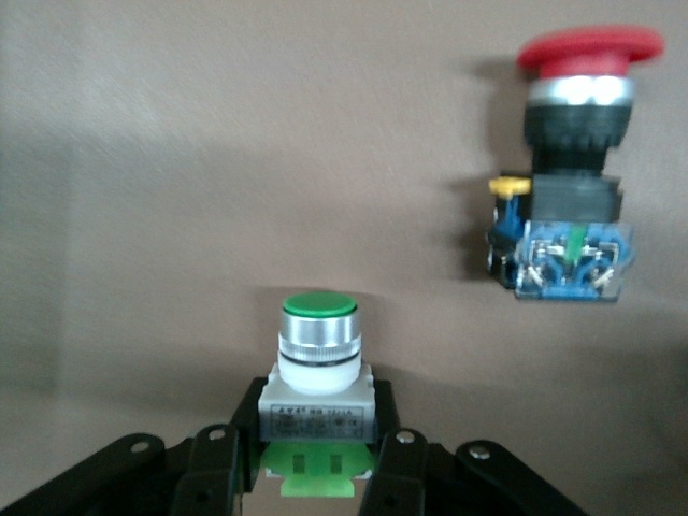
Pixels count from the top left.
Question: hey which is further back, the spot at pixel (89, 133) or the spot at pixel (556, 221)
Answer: The spot at pixel (89, 133)

